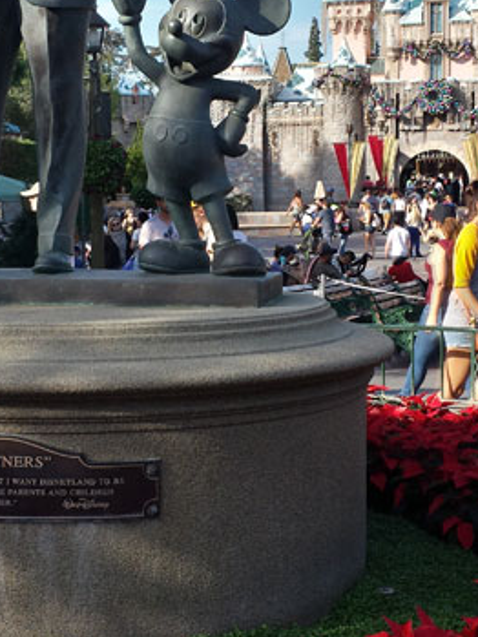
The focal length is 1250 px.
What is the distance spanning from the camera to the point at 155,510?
3.99 m

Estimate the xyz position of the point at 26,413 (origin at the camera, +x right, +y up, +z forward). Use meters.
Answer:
(-0.66, -0.30, 3.90)

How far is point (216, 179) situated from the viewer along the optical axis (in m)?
5.04

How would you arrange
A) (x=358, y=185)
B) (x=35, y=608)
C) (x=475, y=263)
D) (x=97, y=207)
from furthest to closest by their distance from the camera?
(x=358, y=185) > (x=97, y=207) > (x=475, y=263) > (x=35, y=608)

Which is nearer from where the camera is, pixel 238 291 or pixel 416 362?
pixel 238 291

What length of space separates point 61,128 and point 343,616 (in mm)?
2306

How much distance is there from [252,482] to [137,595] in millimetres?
525

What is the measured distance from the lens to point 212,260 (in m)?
5.12

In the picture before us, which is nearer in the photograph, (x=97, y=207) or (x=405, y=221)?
(x=97, y=207)

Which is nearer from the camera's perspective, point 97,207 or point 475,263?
point 475,263

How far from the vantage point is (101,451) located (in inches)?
155

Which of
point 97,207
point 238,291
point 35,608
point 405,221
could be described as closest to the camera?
point 35,608

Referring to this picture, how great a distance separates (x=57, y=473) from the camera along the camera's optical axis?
392 centimetres

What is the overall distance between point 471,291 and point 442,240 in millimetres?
882

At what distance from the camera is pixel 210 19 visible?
4899mm

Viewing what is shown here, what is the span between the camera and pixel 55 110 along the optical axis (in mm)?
5204

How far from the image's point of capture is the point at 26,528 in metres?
3.97

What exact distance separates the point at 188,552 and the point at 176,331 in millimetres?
717

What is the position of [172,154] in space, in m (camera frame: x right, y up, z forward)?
(-0.27, 0.65, 4.96)

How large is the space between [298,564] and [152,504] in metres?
0.65

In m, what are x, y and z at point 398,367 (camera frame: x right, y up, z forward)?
(1.73, -0.53, 13.66)

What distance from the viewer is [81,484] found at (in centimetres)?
393

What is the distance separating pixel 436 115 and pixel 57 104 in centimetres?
7367
